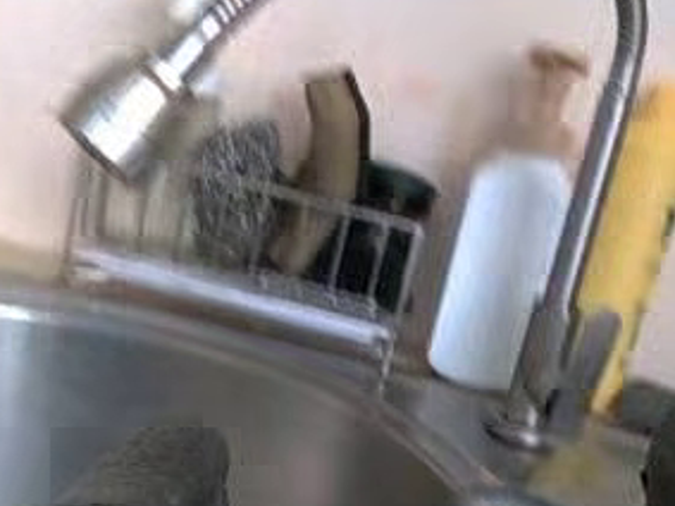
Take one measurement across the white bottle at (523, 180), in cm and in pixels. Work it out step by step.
Actual span: about 18.8 cm
Edge pixels: (467, 386), (558, 52)
Span in pixels = sqrt((558 - 467)^2 + (386 - 52)^2) = 346 px
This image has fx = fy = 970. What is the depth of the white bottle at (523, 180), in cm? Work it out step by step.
Depth = focal length * actual span / span in pixels = 970 * 18.8 / 346 = 52.7 cm
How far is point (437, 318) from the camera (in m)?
0.550
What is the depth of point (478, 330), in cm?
54.3
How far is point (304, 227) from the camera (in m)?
0.539
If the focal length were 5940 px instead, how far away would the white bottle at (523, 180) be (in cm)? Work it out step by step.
Depth = focal length * actual span / span in pixels = 5940 * 18.8 / 346 = 322.8 cm
